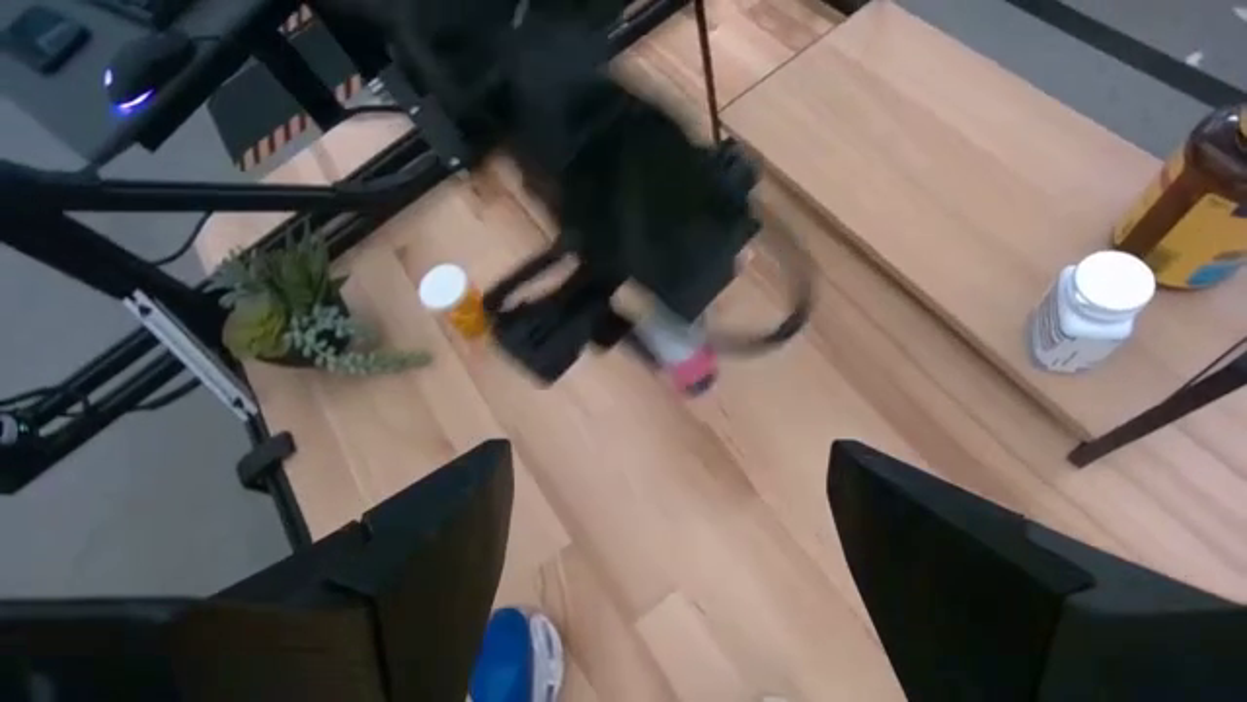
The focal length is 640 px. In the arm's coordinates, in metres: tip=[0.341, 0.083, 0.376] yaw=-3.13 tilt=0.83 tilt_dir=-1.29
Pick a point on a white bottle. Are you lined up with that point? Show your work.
White bottle: at (1101, 291)
Going straight down, the gripper lands at: (783, 601)
Gap right in the image ~ 0.198 m
Gap up in the image ~ 0.155 m
Image right, in the arm's axes = (cos(yaw), sin(yaw)) = (cos(-3.13), sin(-3.13)) = (-1.000, -0.012)
Image up, in the arm's axes = (-sin(yaw), cos(yaw)) = (0.012, -1.000)
Move = gap right * image right + gap up * image up = 0.198 * (-1.000, -0.012) + 0.155 * (0.012, -1.000) = (-0.196, -0.157) m
Target = tip + move = (0.341, 0.083) + (-0.196, -0.157) = (0.145, -0.074) m
Distance to move = sqrt((-0.196)**2 + (-0.157)**2) = 0.251 m
Lined up (within 0.02 m)? 0.251 >= 0.02, so no
